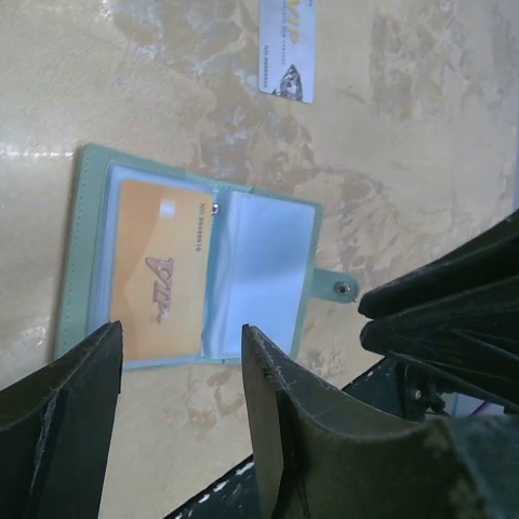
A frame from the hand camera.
TCP approach distance the silvery-grey printed credit card at (287, 21):
20.8 centimeters
tool tip to the golden card at (164, 222) along axis:
7.3 centimeters
the silvery-grey printed credit card at (287, 21) horizontal side vs hand:
right
